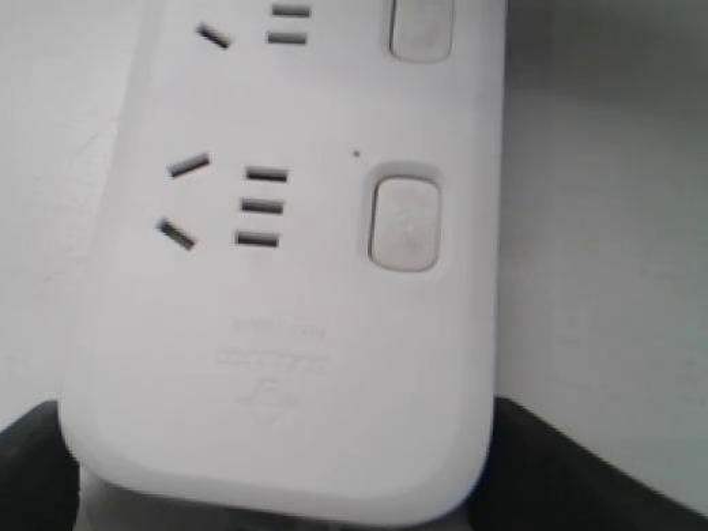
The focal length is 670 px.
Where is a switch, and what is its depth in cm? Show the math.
Location: (406, 221)
Opposite edges: (372, 221), (440, 228)
Apparent size = √((440 - 372)² + (228 - 221)²) = 68 px
True size ≈ 1.1 cm
Distance from the camera = focal length · true size / apparent size = 670 · 1.1 / 68 = 10.8 cm
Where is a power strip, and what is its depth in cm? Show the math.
Location: (282, 354)
Opposite edges: (93, 252), (495, 264)
Apparent size = √((495 - 93)² + (264 - 252)²) = 402 px
True size ≈ 6.5 cm
Distance from the camera = focal length · true size / apparent size = 670 · 6.5 / 402 = 10.8 cm
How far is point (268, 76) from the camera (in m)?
0.12
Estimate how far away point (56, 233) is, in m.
0.15
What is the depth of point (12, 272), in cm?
14.7
